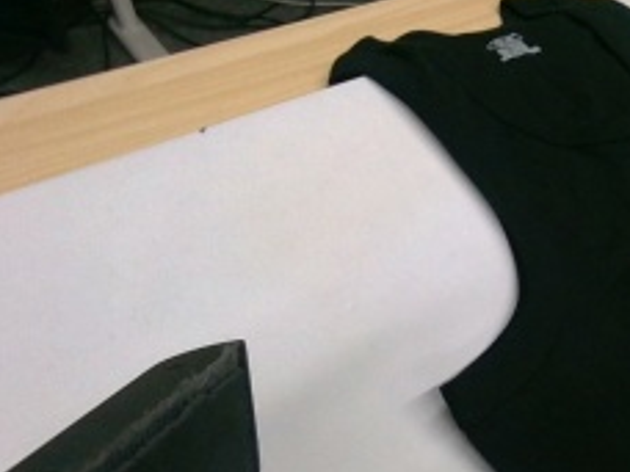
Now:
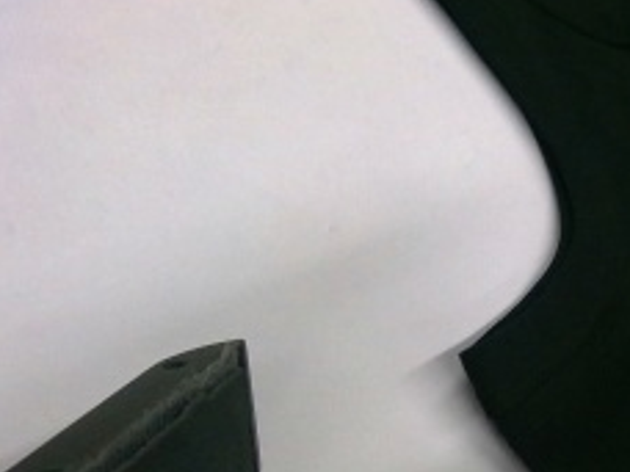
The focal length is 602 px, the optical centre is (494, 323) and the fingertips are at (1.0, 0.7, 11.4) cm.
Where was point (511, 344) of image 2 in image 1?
[477, 381]
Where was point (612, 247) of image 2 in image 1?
[556, 305]
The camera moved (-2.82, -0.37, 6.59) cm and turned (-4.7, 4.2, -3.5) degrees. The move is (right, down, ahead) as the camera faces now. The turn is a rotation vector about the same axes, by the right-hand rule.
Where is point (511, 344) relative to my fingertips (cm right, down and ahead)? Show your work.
Same point in image 1: (477, 381)
Lens distortion: small
With the camera's turn undone = (477, 381) rotated by (4.7, -4.2, 3.5) degrees = (431, 329)
Shift in x = 431 - 511 = -80 px
Pixels from centre = 431 - 494 = -63 px
Depth = (focal length * move right - pixels from centre * move ahead) / shift = (602 * (-2.82) - (-63) * 6.59) / (-80) = (-1697.64 - (-415.17)) / (-80) = -1282.47 / (-80) = 16.0 cm
Right of the camera = (x - centre x) * depth / focal length = (511 - 494) * 16.0 / 602 = 0.5 cm
Down from the camera = (y - centre y) * depth / focal length = (344 - 323) * 16.0 / 602 = 0.6 cm
Offset = (right, down, depth) - fingertips = (0.5, 0.6, 16.0) - (1.0, 0.7, 11.4) = (-0.5, -0.1, 4.6) cm
If I closed now, would that point be between the fingertips? no
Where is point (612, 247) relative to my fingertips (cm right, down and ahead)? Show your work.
Same point in image 1: (556, 305)
Lens distortion: small
With the camera's turn undone = (556, 305) rotated by (4.7, -4.2, 3.5) degrees = (514, 258)
Shift in x = 514 - 612 = -98 px
Pixels from centre = 514 - 494 = 20 px
Depth = (focal length * move right - pixels from centre * move ahead) / shift = (602 * (-2.82) - 20 * 6.59) / (-98) = (-1697.64 - 131.8) / (-98) = -1829.44 / (-98) = 18.7 cm
Right of the camera = (x - centre x) * depth / focal length = (612 - 494) * 18.7 / 602 = 3.7 cm
Down from the camera = (y - centre y) * depth / focal length = (247 - 323) * 18.7 / 602 = -2.4 cm
Offset = (right, down, depth) - fingertips = (3.7, -2.4, 18.7) - (1.0, 0.7, 11.4) = (2.7, -3.1, 7.3) cm
If I closed now, would that point be between the fingertips? no
